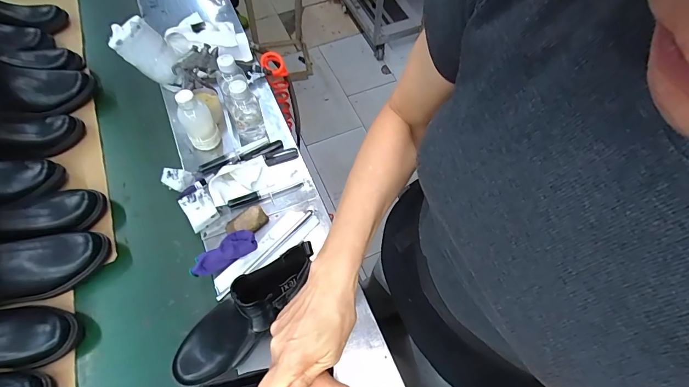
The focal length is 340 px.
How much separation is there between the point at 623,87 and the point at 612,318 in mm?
118

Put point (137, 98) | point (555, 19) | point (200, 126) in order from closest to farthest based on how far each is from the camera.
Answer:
point (555, 19) → point (200, 126) → point (137, 98)

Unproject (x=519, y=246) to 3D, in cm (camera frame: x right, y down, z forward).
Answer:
(11.0, 3.4, 21.6)

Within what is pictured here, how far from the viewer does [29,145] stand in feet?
2.296

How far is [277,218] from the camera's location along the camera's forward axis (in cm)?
64.6

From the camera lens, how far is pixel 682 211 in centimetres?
15.1

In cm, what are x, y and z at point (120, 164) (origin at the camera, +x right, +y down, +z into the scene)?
(-48.9, -6.4, 75.1)

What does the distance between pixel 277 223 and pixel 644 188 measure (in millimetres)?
549

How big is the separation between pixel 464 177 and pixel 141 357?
2.004 feet

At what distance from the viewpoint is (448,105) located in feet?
0.830

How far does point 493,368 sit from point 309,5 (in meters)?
2.176

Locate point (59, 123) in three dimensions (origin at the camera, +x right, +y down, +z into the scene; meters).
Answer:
(-0.611, -0.151, 0.736)

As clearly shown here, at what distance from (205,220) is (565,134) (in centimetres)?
58.4

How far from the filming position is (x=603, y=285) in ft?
0.602

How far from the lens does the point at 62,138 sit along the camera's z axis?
73.3cm

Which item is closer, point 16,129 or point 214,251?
point 214,251

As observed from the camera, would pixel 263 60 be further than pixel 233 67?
Yes

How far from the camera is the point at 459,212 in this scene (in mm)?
249

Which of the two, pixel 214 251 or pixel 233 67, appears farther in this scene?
pixel 233 67

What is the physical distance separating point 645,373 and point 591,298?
41mm

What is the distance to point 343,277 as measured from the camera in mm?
335

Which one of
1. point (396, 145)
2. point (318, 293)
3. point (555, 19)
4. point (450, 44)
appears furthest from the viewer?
point (396, 145)

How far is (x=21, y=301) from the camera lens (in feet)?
1.913
